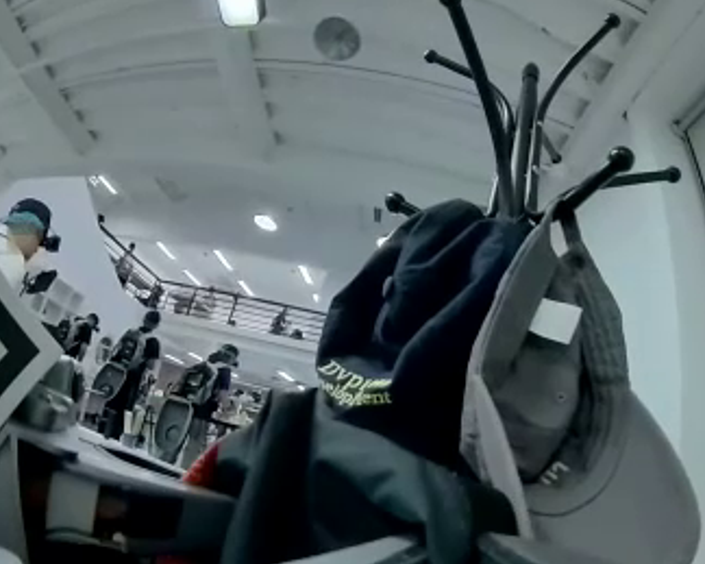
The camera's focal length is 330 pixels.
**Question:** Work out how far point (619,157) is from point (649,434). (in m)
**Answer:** approximately 0.21 metres

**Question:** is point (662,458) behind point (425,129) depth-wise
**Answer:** no

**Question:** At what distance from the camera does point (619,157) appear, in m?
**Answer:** approximately 0.20 metres

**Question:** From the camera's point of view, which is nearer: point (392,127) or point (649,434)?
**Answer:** point (649,434)

